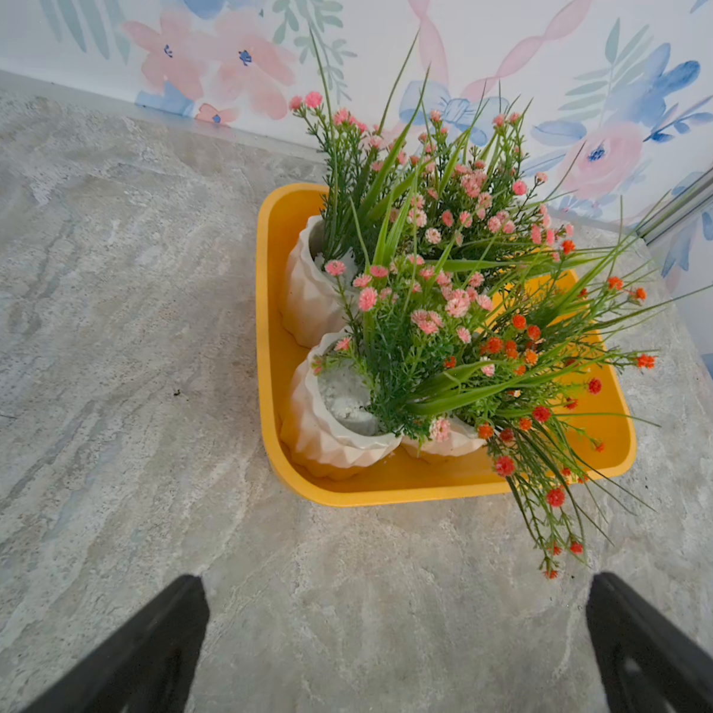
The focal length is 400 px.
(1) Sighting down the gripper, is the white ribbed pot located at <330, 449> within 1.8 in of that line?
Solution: No
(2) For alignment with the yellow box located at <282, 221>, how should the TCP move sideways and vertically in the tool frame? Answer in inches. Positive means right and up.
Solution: (-3.7, +1.5)
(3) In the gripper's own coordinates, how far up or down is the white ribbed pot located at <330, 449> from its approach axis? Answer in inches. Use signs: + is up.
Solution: -3.0
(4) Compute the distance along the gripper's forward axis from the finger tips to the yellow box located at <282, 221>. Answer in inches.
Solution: 10.7
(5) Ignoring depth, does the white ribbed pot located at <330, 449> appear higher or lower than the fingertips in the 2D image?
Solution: Higher
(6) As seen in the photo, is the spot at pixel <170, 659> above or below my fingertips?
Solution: Below
